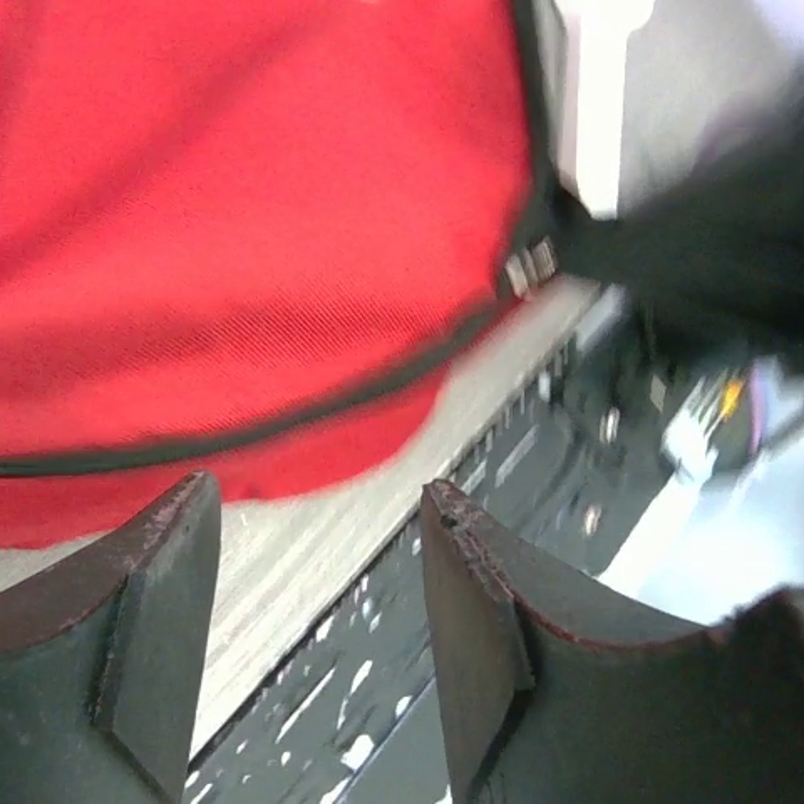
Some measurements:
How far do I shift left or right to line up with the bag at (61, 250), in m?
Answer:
left 0.065
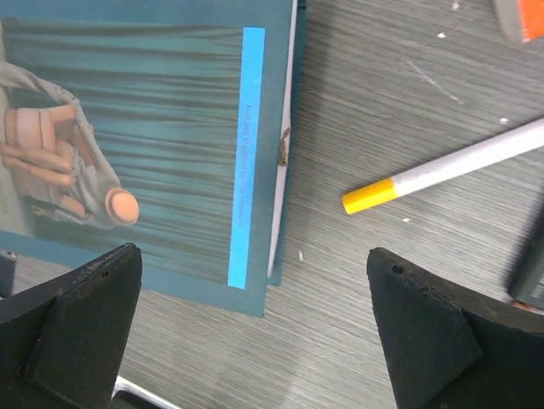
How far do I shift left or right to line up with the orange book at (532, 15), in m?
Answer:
right 0.121
